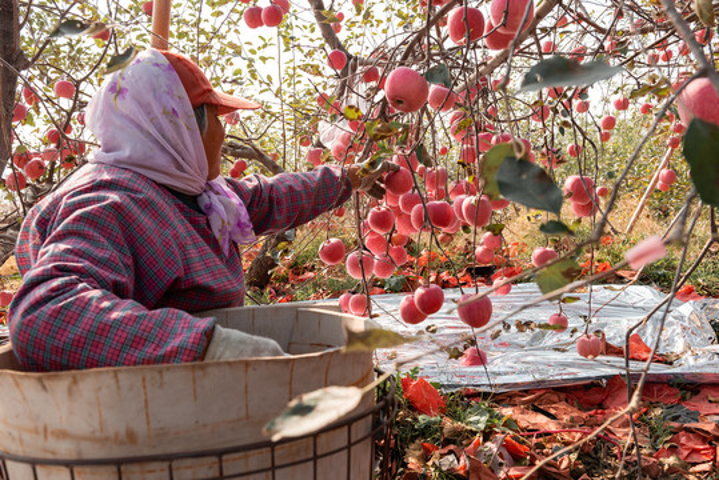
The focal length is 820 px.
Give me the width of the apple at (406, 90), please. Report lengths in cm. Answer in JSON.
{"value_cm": 7.8}

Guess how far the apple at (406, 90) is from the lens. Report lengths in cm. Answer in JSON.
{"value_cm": 141.7}

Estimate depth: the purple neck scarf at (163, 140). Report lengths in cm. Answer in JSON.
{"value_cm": 160.2}

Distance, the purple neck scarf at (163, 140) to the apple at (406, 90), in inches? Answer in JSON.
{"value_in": 19.7}

